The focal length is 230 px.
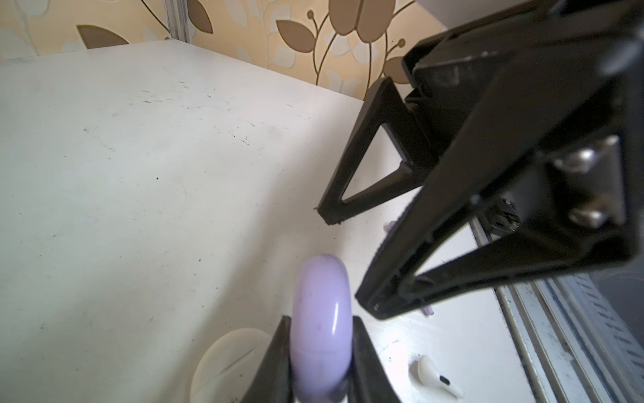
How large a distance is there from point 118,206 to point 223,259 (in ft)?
0.349

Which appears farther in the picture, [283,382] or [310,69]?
[310,69]

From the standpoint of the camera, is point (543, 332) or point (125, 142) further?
point (125, 142)

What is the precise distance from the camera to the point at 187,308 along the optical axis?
15.2 centimetres

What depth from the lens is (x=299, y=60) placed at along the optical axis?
61.0cm

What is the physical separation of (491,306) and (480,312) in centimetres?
1.7

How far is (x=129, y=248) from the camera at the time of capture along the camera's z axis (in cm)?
17.2

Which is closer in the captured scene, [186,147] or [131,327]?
[131,327]

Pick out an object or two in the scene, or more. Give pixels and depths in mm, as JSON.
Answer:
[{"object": "round lavender charging case", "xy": [321, 334], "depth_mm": 73}]

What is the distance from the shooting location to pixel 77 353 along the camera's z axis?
12.4 cm

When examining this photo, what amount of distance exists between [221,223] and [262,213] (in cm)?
3.9

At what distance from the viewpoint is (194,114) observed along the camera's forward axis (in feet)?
1.102

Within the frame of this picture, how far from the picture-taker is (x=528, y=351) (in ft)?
0.596

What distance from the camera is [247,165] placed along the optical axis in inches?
10.87

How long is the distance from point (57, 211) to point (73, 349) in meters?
0.115

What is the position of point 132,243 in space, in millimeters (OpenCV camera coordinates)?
(-147, 31, 175)

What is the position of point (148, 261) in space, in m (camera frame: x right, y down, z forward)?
(-0.130, 0.043, 0.168)

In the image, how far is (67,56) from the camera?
0.382m
